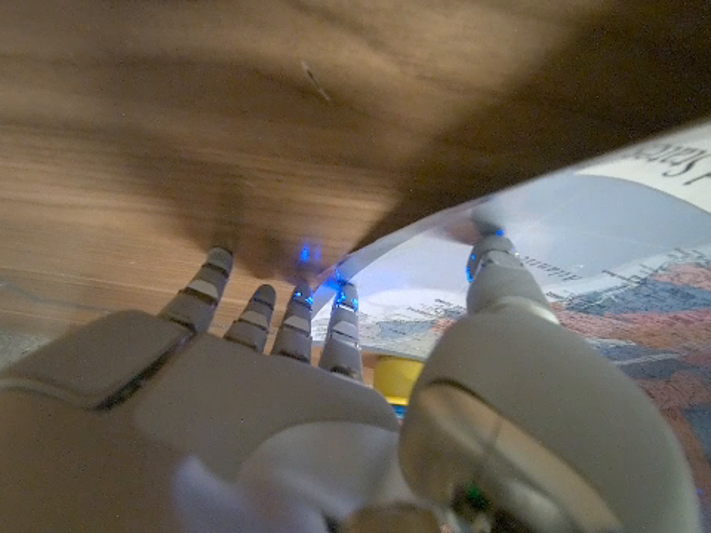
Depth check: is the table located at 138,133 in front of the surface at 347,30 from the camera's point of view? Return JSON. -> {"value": false}
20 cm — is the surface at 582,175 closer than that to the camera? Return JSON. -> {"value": true}
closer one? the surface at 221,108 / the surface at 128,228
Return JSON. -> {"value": "surface at 221,108"}
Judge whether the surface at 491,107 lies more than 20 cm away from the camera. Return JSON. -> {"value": false}
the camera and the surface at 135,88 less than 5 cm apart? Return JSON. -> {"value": false}
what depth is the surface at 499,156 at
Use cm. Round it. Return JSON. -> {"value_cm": 11}
